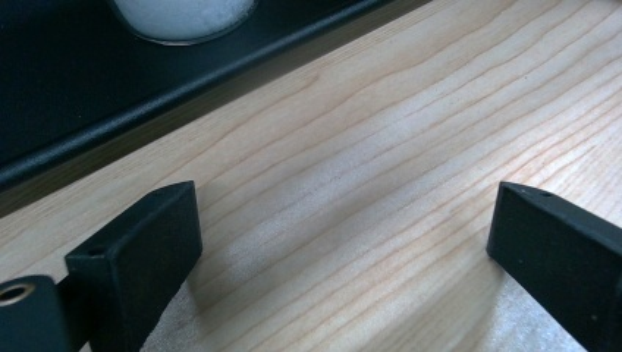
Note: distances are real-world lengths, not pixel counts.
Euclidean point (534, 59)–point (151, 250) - 0.17m
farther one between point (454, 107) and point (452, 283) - point (454, 107)
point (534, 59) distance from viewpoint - 0.15m
